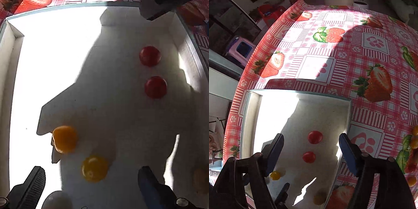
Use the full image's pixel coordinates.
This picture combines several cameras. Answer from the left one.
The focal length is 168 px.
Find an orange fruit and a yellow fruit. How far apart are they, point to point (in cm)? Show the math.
Orange fruit: at (65, 138), depth ≈ 13.0 cm
Yellow fruit: at (94, 168), depth ≈ 12.4 cm
Offset in the image plane ≈ 3.2 cm
Depth offset = 13.0 − 12.4 = 0.6 cm
Total distance = √(offset in the image plane² + depth offset²) = √(3.2² + 0.6²) = 3.3 cm
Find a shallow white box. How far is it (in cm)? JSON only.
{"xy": [0, 92], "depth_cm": 15.4}
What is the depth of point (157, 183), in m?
0.090
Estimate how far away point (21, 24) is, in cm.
16.5
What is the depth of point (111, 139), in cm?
14.4
